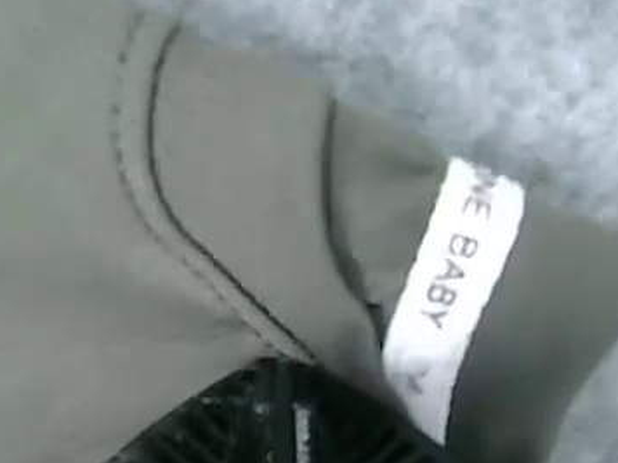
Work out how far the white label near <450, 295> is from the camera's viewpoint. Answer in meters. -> roughly 0.112 meters
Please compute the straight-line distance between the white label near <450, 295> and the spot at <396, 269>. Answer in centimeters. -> roughly 0.9 centimeters
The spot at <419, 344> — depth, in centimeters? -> roughly 11.5 centimeters
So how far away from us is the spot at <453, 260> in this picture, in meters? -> roughly 0.111 meters
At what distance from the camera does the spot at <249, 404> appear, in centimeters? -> roughly 11.5 centimeters
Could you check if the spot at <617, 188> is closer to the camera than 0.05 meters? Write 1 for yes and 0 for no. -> 0
